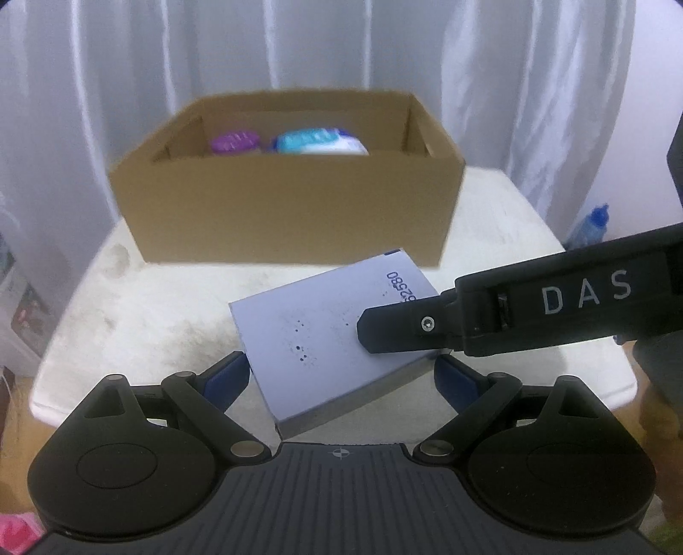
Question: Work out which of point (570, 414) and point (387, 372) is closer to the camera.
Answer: point (570, 414)

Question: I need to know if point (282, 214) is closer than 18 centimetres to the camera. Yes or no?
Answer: no

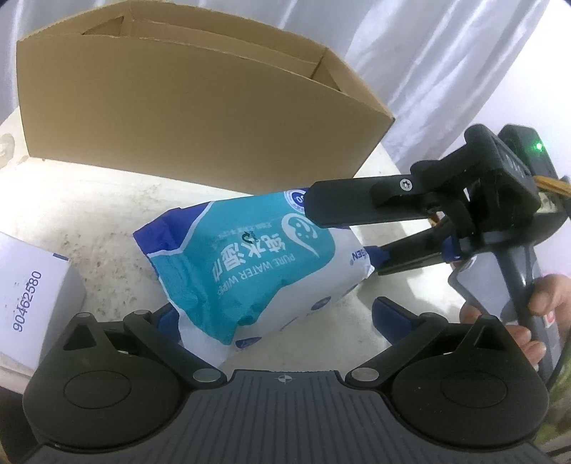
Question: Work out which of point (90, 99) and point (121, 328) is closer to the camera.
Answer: point (121, 328)

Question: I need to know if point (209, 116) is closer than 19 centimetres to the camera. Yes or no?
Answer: yes

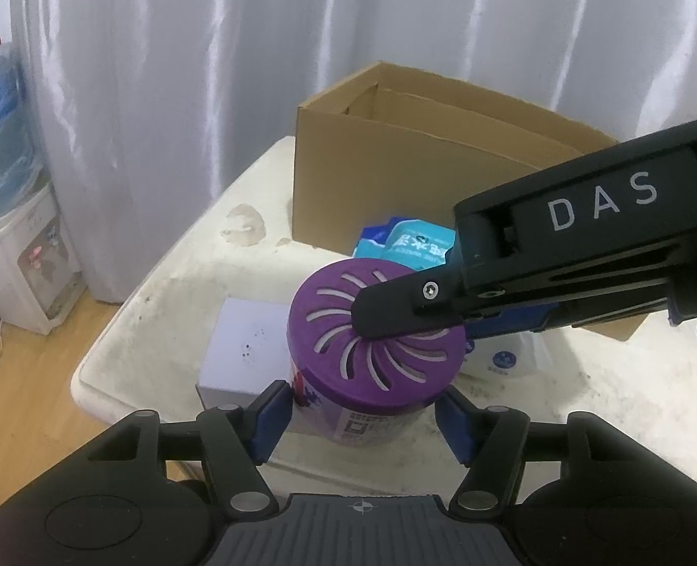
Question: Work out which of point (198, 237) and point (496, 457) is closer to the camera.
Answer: point (496, 457)

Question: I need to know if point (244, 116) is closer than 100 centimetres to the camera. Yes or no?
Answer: yes

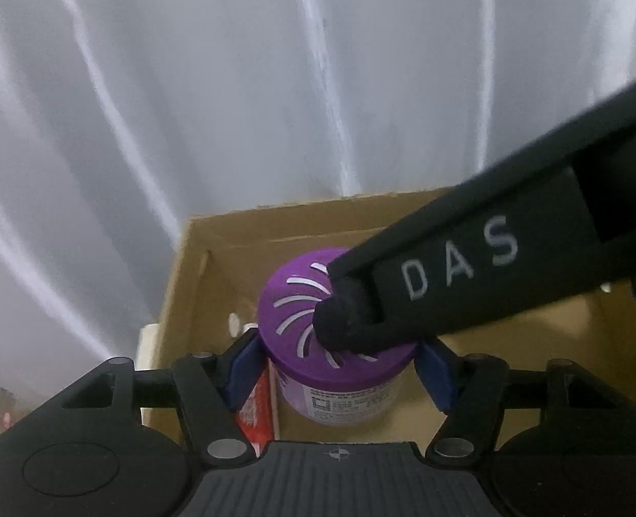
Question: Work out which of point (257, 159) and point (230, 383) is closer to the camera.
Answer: point (230, 383)

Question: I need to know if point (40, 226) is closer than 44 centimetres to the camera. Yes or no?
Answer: yes

